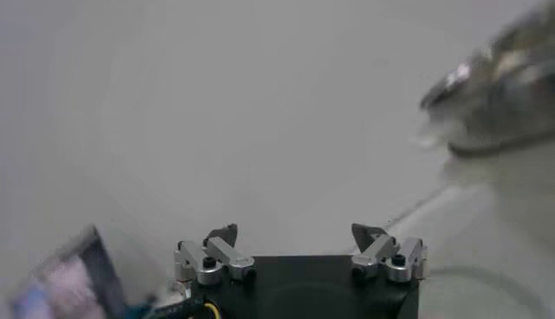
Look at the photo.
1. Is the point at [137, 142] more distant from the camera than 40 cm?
Yes
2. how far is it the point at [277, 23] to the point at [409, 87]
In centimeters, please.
33.3 cm
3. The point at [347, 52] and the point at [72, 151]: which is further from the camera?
The point at [72, 151]
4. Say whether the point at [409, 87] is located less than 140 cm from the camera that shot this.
Yes
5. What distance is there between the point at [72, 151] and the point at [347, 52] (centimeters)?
75.8 cm
